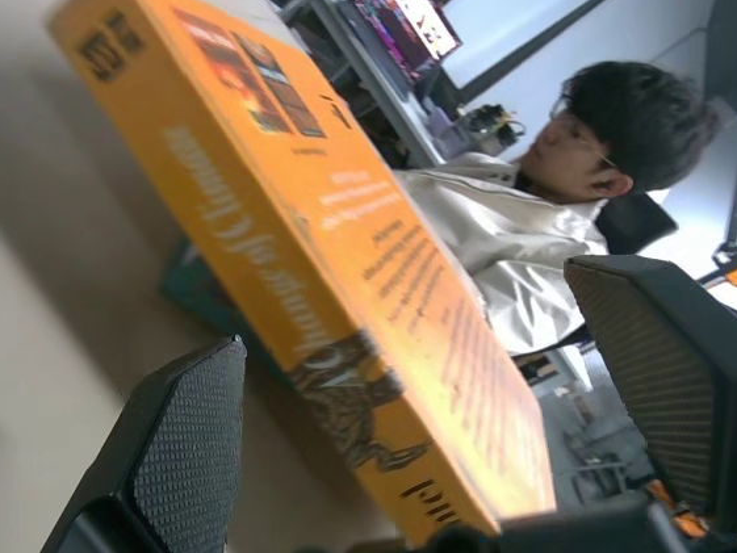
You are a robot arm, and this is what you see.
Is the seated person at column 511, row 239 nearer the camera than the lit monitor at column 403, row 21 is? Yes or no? yes
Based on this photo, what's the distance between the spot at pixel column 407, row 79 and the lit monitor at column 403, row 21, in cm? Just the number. 14
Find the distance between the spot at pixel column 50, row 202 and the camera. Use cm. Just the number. 14
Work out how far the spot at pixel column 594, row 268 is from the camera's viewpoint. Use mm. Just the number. 96
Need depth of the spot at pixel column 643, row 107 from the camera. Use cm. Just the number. 81
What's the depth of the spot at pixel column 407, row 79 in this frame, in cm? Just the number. 144
